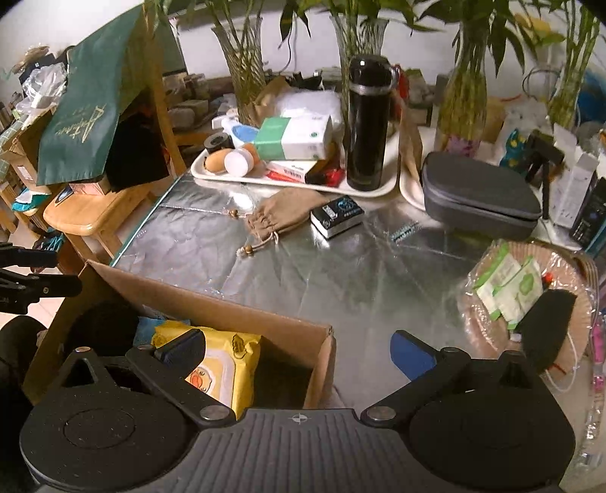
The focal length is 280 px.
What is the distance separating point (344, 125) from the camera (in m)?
0.52

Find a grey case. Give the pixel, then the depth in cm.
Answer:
[477,193], 35.7 cm

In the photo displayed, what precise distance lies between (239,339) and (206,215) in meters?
0.36

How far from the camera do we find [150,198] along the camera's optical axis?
76.1 cm

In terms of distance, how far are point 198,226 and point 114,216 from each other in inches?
13.50

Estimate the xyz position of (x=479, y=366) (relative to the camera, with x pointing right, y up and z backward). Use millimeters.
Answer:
(56, -32, -71)

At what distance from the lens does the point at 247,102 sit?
0.58 metres

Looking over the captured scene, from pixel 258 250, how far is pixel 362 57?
33.4 cm

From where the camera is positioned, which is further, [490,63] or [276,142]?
[490,63]

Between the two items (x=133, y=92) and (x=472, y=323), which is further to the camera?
(x=133, y=92)

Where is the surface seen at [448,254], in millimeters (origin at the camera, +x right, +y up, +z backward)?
(233, 14, -401)

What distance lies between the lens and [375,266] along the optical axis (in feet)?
1.33

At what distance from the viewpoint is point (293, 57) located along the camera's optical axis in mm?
916

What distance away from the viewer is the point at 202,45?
3.045ft

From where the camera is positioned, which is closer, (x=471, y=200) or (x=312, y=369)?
(x=312, y=369)

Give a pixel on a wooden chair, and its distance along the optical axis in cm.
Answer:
(95, 205), 62.2 cm

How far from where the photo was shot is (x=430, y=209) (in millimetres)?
400

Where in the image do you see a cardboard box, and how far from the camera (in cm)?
(212, 300), 20.2 cm

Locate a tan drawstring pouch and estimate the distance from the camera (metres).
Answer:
(284, 214), 0.459 metres

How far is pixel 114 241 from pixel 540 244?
979 millimetres

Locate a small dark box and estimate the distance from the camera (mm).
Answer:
[337, 216], 429 mm

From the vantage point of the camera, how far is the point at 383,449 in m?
0.05

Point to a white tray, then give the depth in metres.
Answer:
(288, 180), 0.524 metres
